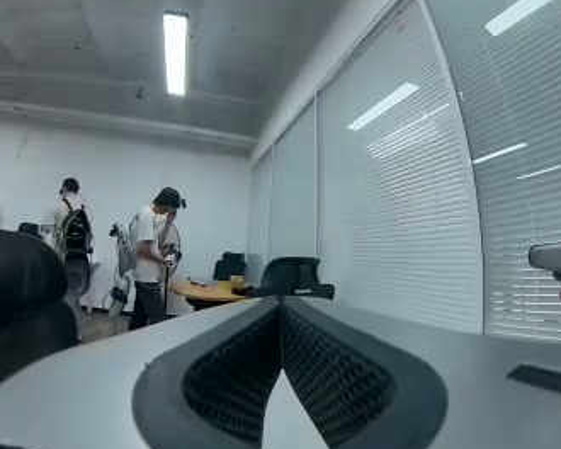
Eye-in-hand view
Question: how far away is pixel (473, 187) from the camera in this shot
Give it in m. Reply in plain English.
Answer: That's 0.69 m.

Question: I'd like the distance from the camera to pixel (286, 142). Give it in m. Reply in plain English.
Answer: About 2.41 m from the camera.

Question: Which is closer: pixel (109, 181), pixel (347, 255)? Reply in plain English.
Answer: Should be pixel (347, 255).

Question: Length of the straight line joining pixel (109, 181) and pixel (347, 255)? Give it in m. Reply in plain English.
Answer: Roughly 3.48 m.

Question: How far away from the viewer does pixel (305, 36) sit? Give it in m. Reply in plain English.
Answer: The depth is 1.99 m.

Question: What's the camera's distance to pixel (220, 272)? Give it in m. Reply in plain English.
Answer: It's about 3.68 m away.

